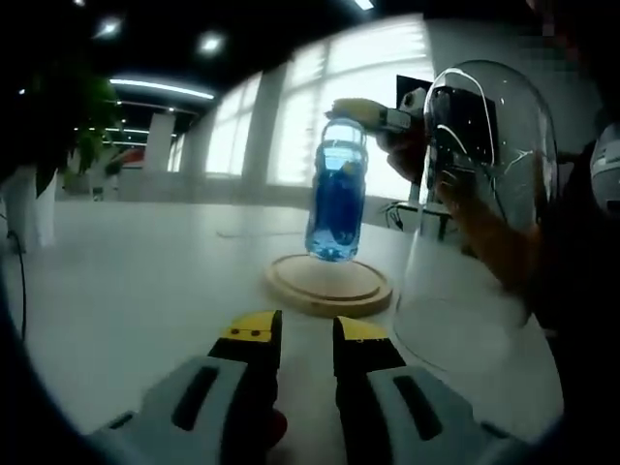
I need the width of the bottle at (341, 162).
Answer: Something like 6.5 centimetres.
depth from camera for the bottle at (341, 162)
Answer: Estimated at 23.9 centimetres.
